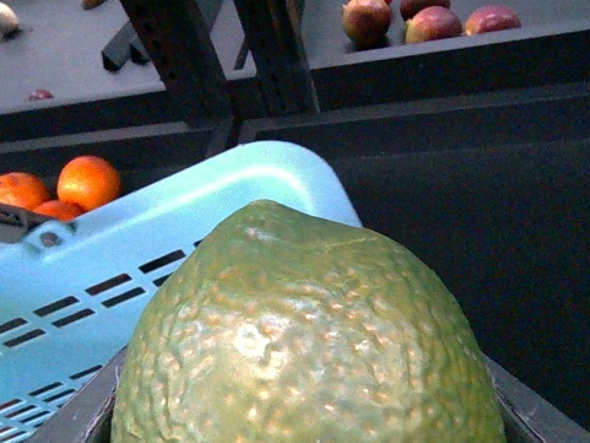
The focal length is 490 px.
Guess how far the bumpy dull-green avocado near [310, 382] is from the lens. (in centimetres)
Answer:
approximately 6.0 centimetres
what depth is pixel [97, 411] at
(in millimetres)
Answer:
approximately 69 millimetres
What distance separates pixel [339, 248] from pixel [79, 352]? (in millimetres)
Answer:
approximately 226 millimetres
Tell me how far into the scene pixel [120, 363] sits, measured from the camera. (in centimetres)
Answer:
approximately 7.8 centimetres
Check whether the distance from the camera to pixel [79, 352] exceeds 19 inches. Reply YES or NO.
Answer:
NO
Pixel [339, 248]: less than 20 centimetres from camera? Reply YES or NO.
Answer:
YES
